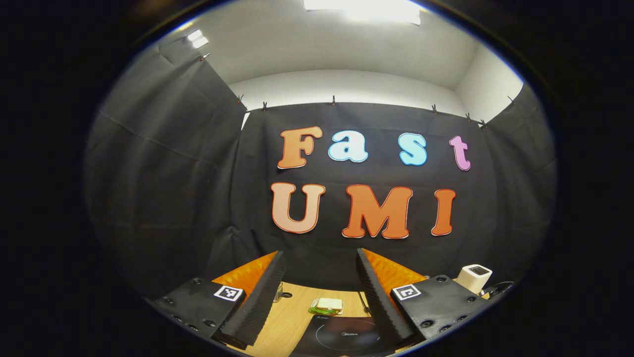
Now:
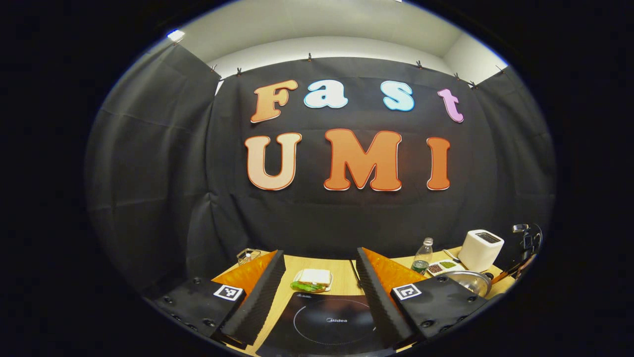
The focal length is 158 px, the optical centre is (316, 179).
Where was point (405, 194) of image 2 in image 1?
[411, 240]
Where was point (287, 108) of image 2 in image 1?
[312, 158]
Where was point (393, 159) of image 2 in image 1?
[403, 212]
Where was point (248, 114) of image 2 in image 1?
[275, 157]
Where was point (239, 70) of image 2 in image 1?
[265, 105]
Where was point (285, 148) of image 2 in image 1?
[309, 198]
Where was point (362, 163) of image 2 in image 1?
[376, 216]
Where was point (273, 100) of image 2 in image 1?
[299, 147]
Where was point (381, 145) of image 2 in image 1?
[394, 199]
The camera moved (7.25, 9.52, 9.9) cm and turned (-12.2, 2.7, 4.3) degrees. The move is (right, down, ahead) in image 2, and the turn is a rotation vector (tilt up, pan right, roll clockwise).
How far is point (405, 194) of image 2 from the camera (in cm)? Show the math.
Match in image 1: (411, 240)
Lens distortion: too large to triangulate
Depth ≈ 61.1 cm
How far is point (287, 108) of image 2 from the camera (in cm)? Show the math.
Match in image 1: (312, 158)
Lens distortion: too large to triangulate
Depth ≈ 71.9 cm
